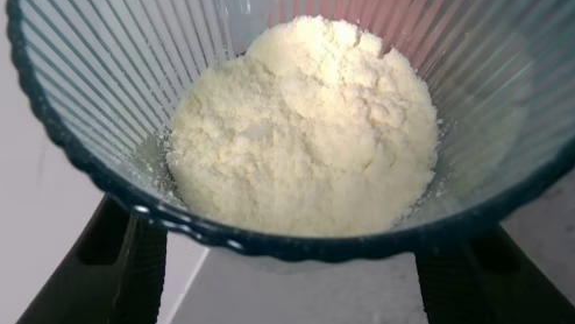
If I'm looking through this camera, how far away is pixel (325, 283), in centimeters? approx. 34.2 cm
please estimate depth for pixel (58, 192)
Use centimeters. approx. 41.7 cm
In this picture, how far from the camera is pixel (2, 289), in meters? approx. 0.433 m
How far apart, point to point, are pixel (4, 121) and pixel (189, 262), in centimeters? approx. 29.3 cm
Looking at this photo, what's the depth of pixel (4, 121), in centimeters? approx. 36.6 cm
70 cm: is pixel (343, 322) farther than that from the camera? no
